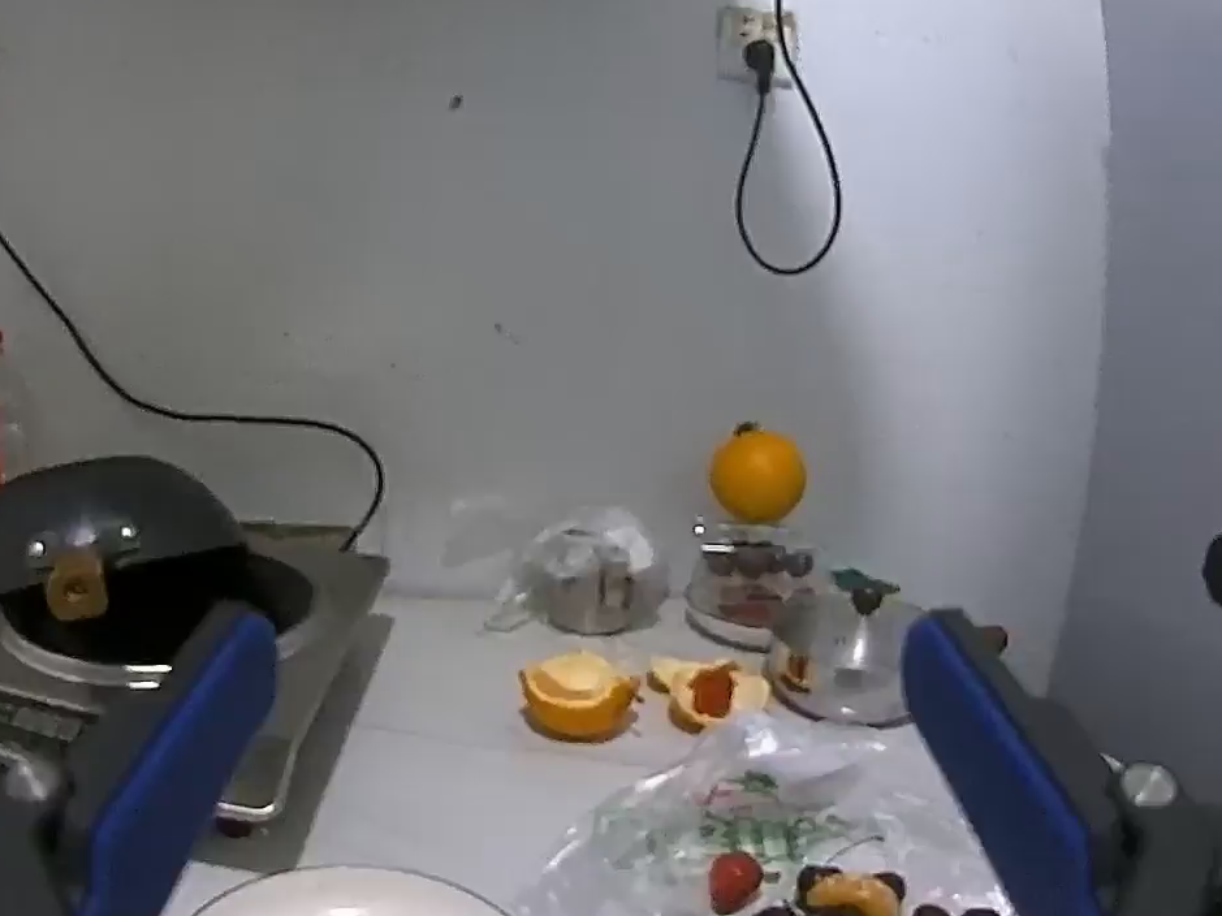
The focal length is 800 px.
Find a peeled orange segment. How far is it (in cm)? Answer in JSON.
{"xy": [577, 698], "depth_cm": 56.4}
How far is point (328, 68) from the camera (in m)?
0.776
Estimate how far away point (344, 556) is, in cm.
73.1
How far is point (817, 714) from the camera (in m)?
0.605
